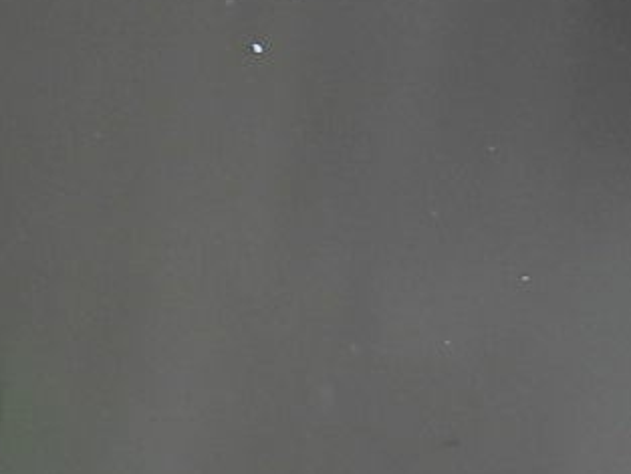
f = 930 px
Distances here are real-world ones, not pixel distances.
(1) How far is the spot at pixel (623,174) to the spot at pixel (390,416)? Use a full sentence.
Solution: In the real scene, the spot at pixel (623,174) and the spot at pixel (390,416) are separated by 10.9 cm, point to point.
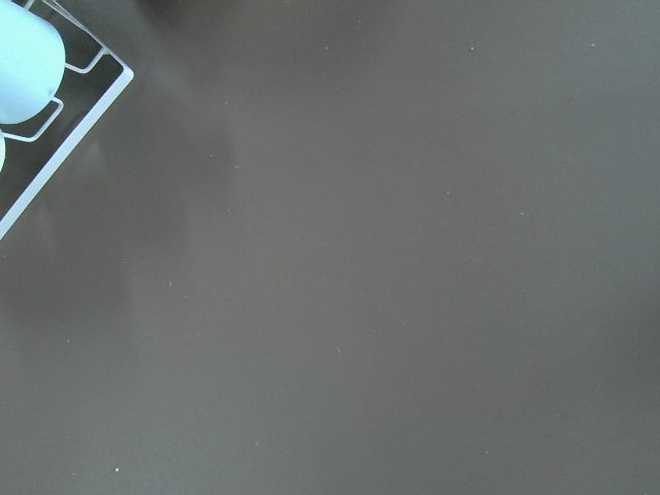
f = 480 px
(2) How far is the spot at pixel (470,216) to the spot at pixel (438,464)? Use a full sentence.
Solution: In the real scene, the spot at pixel (470,216) and the spot at pixel (438,464) are separated by 19.6 cm, point to point.
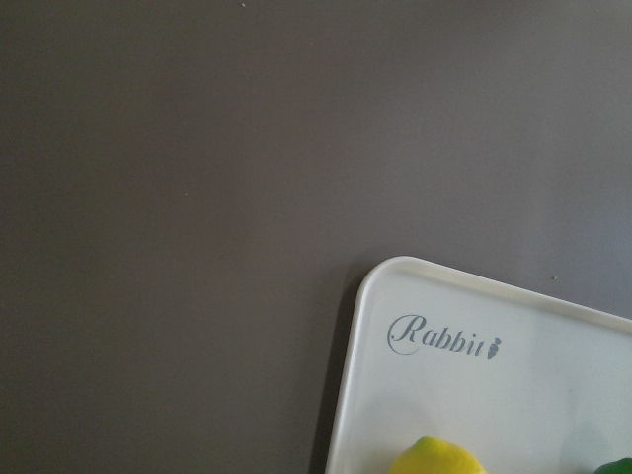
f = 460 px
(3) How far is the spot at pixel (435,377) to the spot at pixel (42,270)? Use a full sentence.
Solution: In the real scene, the spot at pixel (435,377) and the spot at pixel (42,270) are separated by 24.8 cm, point to point.
